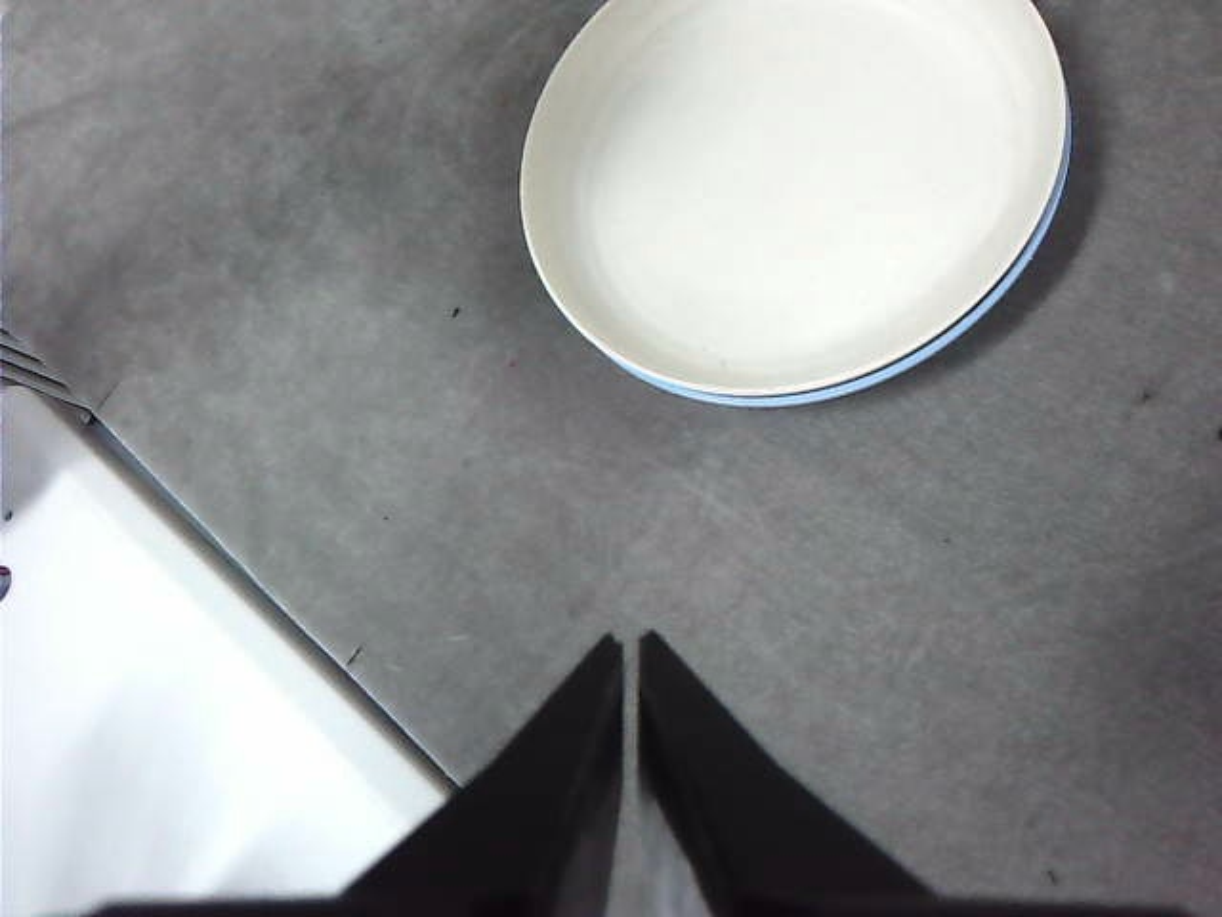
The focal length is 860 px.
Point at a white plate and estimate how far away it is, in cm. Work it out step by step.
Pixel: (778, 191)
Opposite edges: (522, 199), (1054, 199)
Size in pixels = 1054 - 522 = 532 px
Physical size ≈ 20.5 cm
Depth = focal length * physical size / size in pixels = 860 * 20.5 / 532 = 33.1 cm
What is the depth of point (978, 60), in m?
0.323
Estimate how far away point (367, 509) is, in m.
0.383
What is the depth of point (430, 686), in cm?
34.8
